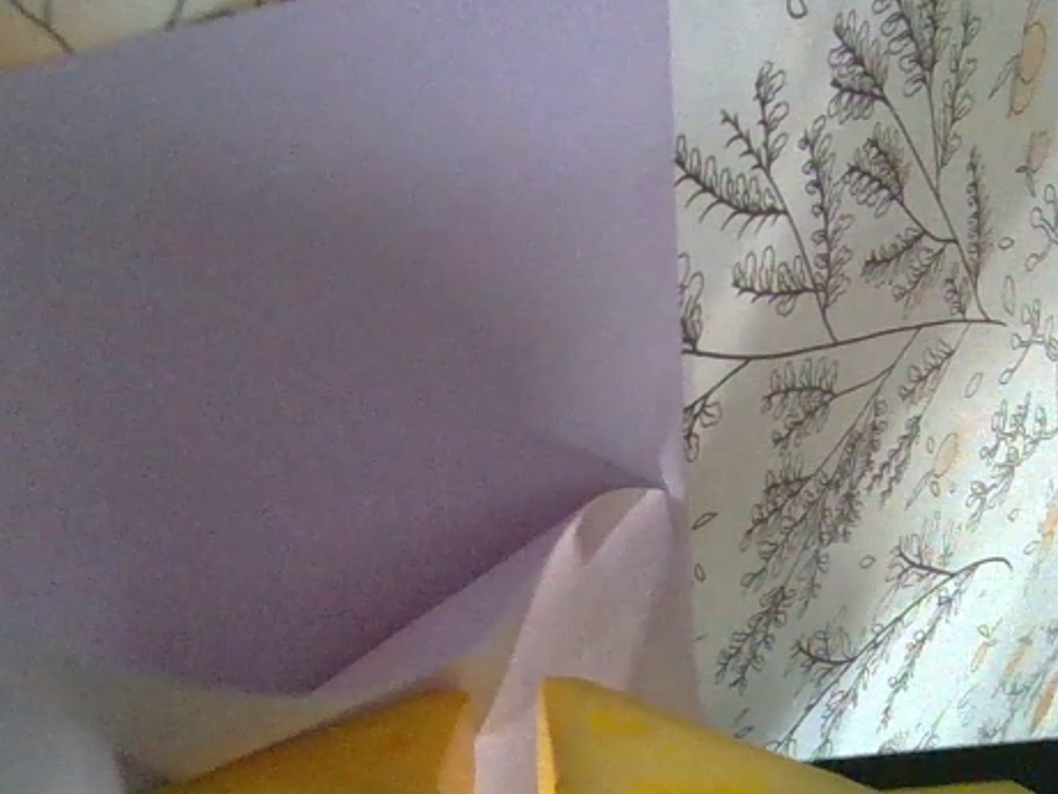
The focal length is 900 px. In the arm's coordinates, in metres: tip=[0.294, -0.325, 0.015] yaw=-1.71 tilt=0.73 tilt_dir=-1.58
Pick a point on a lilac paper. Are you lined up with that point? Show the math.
Lilac paper: pixel (178, 350)
Where the gripper would land if lowered straight down: (485, 716)
Gap right in the picture ≈ -0.028 m
Gap up in the picture ≈ 0.048 m
Picture right, in the arm's axes = (cos(yaw), sin(yaw)) = (cos(-1.71), sin(-1.71)) = (-0.139, -0.990)
Picture up, in the arm's axes = (-sin(yaw), cos(yaw)) = (0.990, -0.139)
Move = gap right × picture right + gap up × picture up = -0.028 × (-0.139, -0.990) + 0.048 × (0.990, -0.139) = (0.051, 0.021) m
Target = tip + move = (0.294, -0.325) + (0.051, 0.021) = (0.345, -0.304) m
Distance to move = √(0.051² + 0.021²) = 0.055 m
Lined up (within 0.02 m)? 0.055 ≥ 0.02, so no
